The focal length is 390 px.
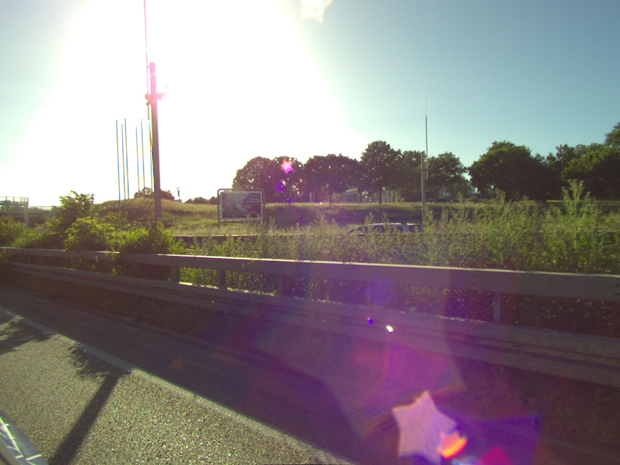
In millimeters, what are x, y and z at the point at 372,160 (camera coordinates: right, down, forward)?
(12790, -14409, 79259)

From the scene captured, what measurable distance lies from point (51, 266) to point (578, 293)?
1112 cm

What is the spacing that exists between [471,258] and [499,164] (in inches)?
2633

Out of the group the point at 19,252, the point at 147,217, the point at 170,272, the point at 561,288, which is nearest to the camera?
the point at 561,288

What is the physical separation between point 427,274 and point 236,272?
3521 millimetres

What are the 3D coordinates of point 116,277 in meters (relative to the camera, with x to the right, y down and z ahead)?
(-3.67, 0.83, 7.32)

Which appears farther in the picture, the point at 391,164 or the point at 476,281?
the point at 391,164

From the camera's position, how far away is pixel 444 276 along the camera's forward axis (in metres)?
3.53

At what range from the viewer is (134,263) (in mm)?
7217

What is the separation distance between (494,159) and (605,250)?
6981cm

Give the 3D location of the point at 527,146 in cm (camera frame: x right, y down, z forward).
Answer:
(3718, -1425, 6615)

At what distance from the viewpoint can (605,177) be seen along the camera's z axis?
5616 cm

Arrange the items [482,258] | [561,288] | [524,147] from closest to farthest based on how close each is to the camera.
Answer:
[561,288] → [482,258] → [524,147]

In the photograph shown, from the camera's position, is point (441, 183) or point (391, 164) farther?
point (391, 164)

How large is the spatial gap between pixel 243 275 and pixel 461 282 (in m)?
4.08

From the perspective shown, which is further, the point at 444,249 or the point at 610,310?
the point at 444,249

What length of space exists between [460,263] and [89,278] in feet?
24.8

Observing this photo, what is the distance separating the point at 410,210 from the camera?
235 feet

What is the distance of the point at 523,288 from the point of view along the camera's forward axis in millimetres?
3099

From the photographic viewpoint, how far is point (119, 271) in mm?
7780

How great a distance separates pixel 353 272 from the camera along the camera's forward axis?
4.15m

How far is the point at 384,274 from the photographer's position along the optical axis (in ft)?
13.2

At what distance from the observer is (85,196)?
12.8 metres
